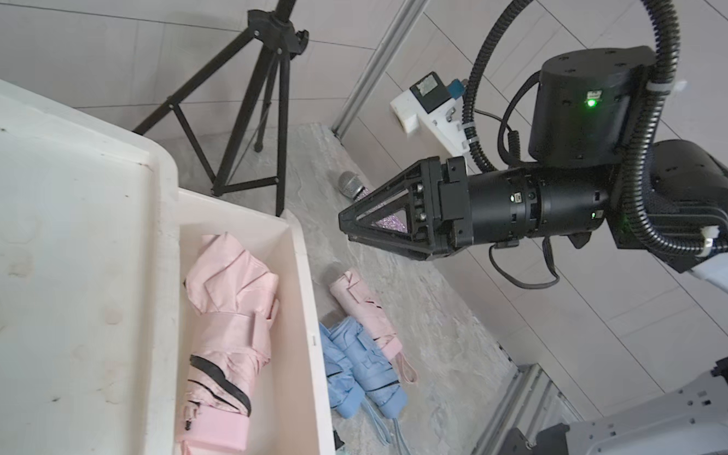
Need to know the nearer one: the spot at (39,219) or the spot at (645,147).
Looks like the spot at (39,219).

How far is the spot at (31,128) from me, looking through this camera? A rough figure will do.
The spot at (31,128) sits about 0.23 m away.

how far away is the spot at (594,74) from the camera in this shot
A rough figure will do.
I'd say 0.28 m.

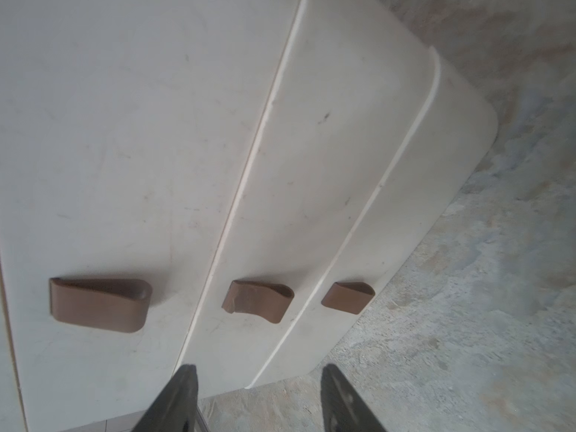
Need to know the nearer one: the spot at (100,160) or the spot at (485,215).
Looks like the spot at (100,160).

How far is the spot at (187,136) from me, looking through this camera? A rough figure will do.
The spot at (187,136) sits about 0.08 m away.

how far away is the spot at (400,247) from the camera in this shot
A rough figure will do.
I'd say 0.19 m.

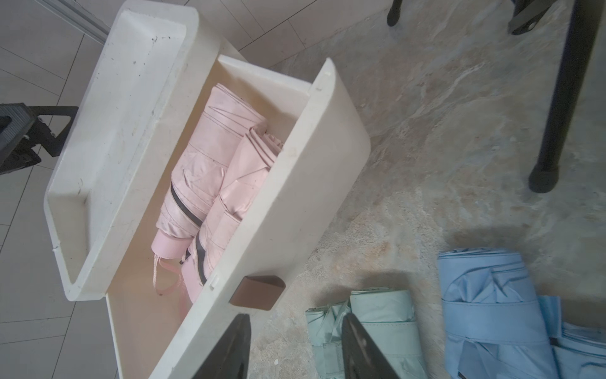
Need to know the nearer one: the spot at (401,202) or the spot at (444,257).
Looks like the spot at (444,257).

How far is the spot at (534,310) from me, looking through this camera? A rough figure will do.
The spot at (534,310) sits about 0.17 m away.

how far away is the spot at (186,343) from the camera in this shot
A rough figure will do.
I'd say 0.13 m.

